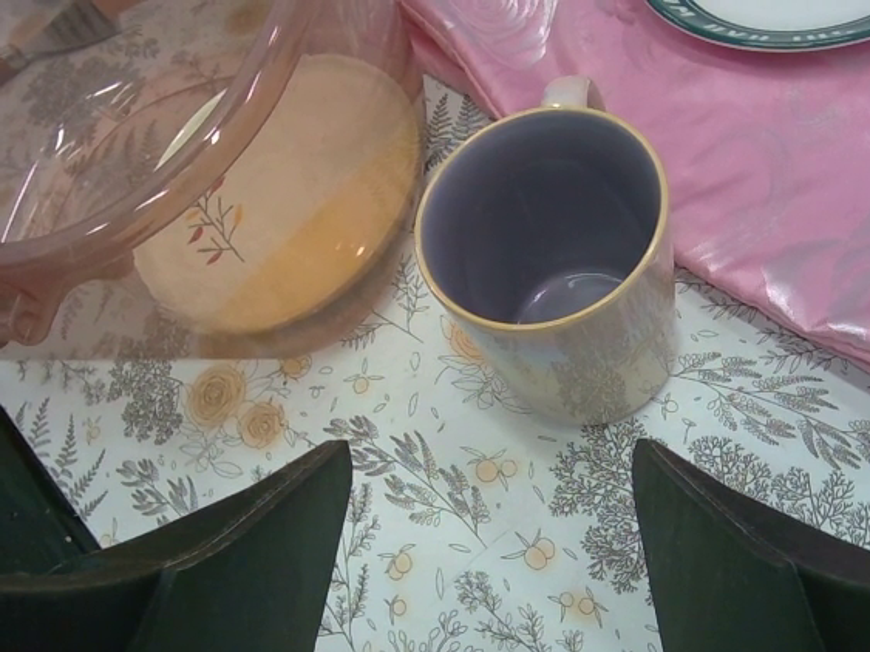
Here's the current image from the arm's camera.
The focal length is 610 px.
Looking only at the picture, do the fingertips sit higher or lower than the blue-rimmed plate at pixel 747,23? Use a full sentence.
The fingertips are lower in the picture.

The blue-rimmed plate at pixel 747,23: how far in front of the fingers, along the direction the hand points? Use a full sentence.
The approach depth from the fingertips to the blue-rimmed plate at pixel 747,23 is about 0.278 m.

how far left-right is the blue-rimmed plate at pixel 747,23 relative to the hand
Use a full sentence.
The left/right gap between the gripper fingers and the blue-rimmed plate at pixel 747,23 measures 0.138 m to the right.

